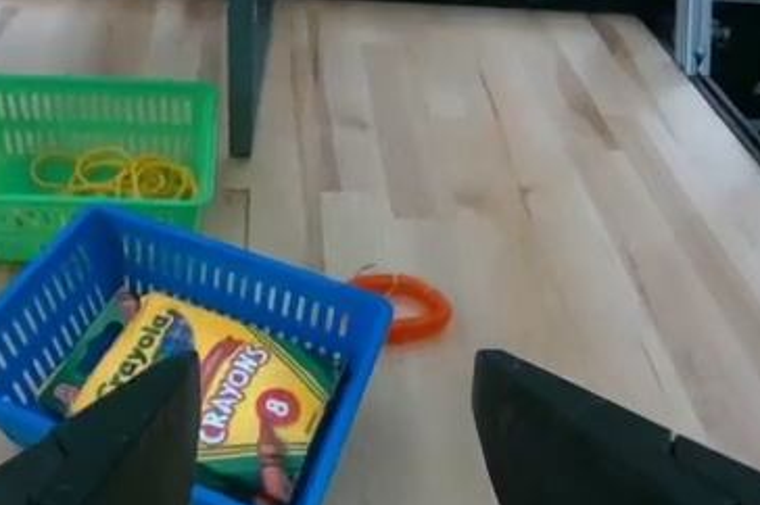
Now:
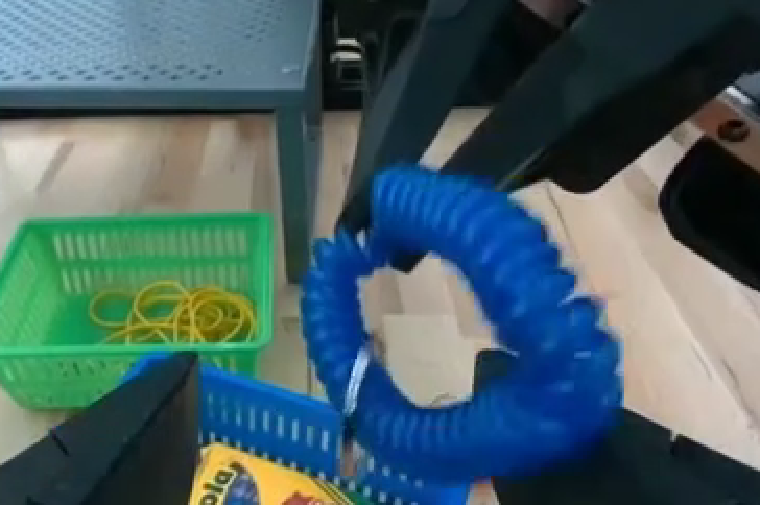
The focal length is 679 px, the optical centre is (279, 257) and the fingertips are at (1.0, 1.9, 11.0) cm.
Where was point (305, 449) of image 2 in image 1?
[239, 301]
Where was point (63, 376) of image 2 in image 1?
[6, 227]
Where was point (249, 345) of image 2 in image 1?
[190, 202]
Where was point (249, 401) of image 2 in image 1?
[188, 256]
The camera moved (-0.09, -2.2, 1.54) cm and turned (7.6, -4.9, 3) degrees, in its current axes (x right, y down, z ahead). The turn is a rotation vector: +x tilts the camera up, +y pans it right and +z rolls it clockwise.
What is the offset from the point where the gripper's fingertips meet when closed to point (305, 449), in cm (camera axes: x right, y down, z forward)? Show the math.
Match in image 1: (239, 301)
Lens distortion: small
Corrected for the turn = (239, 301) rotated by (-7.6, 4.9, -3) degrees = (302, 393)
Shift in y = 393 - 449 = -56 px
Pixels from centre = 393 - 257 = 136 px
Depth = (focal length · move down - pixels from centre · move ahead) / shift = (679 · (-2.2) - 136 · 1.54) / (-56) = (-1493.8 - 209.44) / (-56) = -1703.24 / (-56) = 30.4 cm
Right of the camera = (x - centre x) · depth / focal length = (305 - 279) · 30.4 / 679 = 1.2 cm
Down from the camera = (y - centre y) · depth / focal length = (449 - 257) · 30.4 / 679 = 8.6 cm
Offset = (right, down, depth) - fingertips = (1.2, 8.6, 30.4) - (1.0, 1.9, 11.0) = (0.2, 6.7, 19.4) cm
Between the fingers? no
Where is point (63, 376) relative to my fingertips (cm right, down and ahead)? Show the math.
Match in image 1: (6, 227)
Lens distortion: small
Corrected for the turn = (6, 227) rotated by (-7.6, 4.9, -3) degrees = (72, 329)
Shift in y = 329 - 376 = -47 px
Pixels from centre = 329 - 257 = 72 px
Depth = (focal length · move down - pixels from centre · move ahead) / shift = (679 · (-2.2) - 72 · 1.54) / (-47) = (-1493.8 - 110.88) / (-47) = -1604.68 / (-47) = 34.1 cm
Right of the camera = (x - centre x) · depth / focal length = (63 - 279) · 34.1 / 679 = -10.8 cm
Down from the camera = (y - centre y) · depth / focal length = (376 - 257) · 34.1 / 679 = 6.0 cm
Offset = (right, down, depth) - fingertips = (-10.8, 6.0, 34.1) - (1.0, 1.9, 11.0) = (-11.8, 4.1, 23.1) cm
Between the fingers? no
